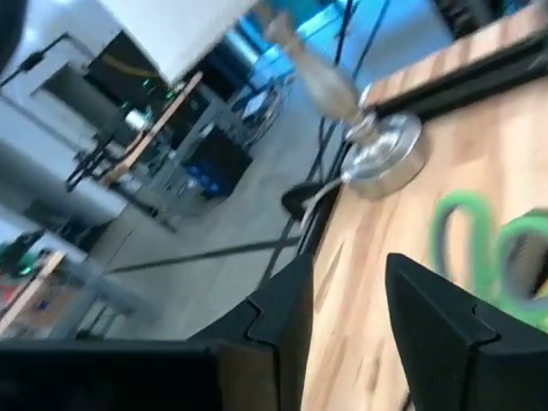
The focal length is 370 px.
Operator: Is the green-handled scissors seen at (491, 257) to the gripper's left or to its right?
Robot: right
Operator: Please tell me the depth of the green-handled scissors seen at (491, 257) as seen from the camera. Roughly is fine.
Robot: 34 cm
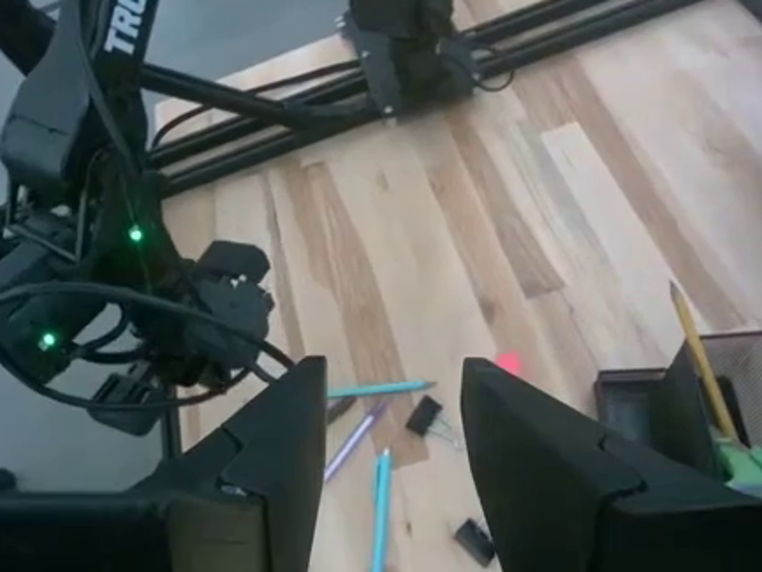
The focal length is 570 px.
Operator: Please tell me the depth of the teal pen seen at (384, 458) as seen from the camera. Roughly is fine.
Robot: 51 cm
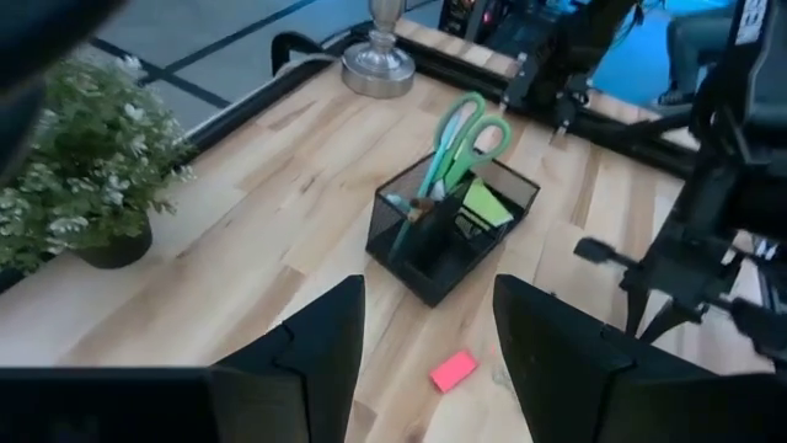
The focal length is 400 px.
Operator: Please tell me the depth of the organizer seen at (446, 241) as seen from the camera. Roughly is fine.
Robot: 48 cm
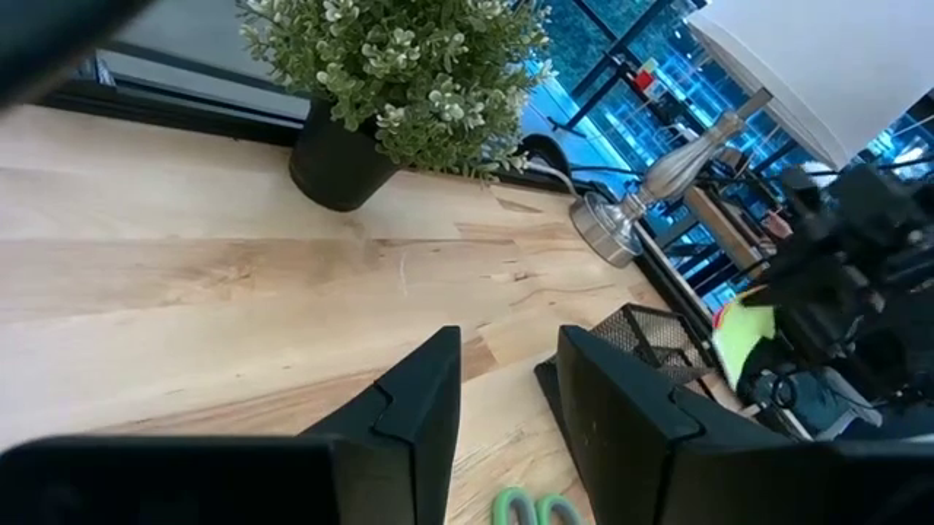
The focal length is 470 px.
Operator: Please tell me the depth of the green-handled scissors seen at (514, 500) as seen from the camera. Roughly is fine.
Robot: 30 cm
